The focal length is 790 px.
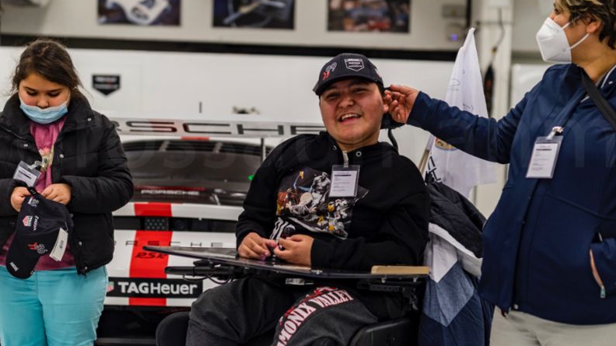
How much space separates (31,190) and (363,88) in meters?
1.08

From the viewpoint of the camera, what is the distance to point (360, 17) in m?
10.2

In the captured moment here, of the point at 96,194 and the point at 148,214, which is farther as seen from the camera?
the point at 148,214

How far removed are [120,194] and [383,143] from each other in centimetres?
87

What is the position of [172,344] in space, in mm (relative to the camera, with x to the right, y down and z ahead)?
(-412, 523, 2428)

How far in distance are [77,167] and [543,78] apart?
58.4 inches

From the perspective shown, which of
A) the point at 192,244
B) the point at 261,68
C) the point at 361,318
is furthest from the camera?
the point at 261,68

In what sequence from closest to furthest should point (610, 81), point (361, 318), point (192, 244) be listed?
point (610, 81) → point (361, 318) → point (192, 244)

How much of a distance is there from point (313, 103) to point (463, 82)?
5896mm

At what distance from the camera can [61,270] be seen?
2556 millimetres

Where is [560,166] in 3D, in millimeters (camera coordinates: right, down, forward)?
(569, -14, 1779)

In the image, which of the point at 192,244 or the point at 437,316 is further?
the point at 192,244

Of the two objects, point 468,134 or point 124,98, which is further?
point 124,98

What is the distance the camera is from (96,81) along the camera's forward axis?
880 cm

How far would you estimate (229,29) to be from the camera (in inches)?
400

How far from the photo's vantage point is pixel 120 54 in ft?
28.9

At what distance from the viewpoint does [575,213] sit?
1.75m

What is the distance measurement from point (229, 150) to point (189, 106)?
15.5 feet

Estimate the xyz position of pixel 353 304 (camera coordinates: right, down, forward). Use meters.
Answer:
(0.13, 0.37, 2.25)

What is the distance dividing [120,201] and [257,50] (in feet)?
25.6

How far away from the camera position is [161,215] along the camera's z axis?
134 inches

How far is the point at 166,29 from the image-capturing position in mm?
10188

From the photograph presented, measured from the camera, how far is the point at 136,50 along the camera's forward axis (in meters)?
10.1
